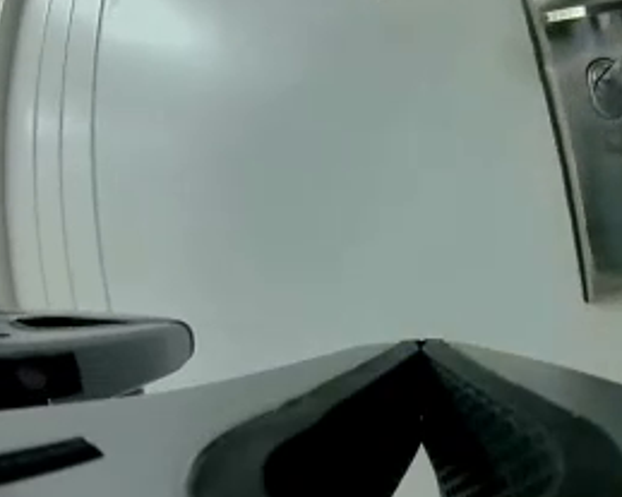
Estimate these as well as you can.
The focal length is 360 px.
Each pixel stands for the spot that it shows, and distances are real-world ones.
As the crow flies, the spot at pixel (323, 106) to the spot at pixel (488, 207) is 5.2 in.
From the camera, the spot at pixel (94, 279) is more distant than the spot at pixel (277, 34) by 5.5 in.
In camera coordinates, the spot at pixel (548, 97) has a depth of 6.7 in.
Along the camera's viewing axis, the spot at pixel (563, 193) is 6.9 in out.
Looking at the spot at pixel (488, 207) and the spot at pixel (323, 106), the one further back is the spot at pixel (323, 106).
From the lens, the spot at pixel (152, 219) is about 13.1 in away.
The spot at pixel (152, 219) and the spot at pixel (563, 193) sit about 13.0 in from each other.
